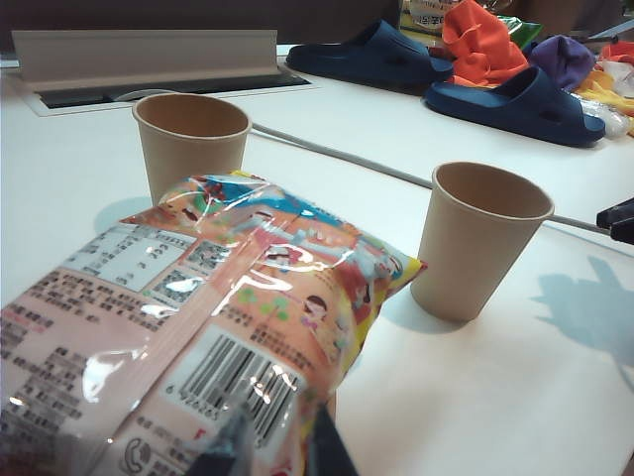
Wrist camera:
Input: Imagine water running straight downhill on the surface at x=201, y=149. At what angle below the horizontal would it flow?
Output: 77 deg
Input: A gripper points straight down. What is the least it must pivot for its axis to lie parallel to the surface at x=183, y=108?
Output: 18 deg
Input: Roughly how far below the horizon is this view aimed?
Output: 35 deg
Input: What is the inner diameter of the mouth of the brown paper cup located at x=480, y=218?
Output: 7.0 cm
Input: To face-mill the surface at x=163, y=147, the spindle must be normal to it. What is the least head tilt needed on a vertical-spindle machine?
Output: 83 deg
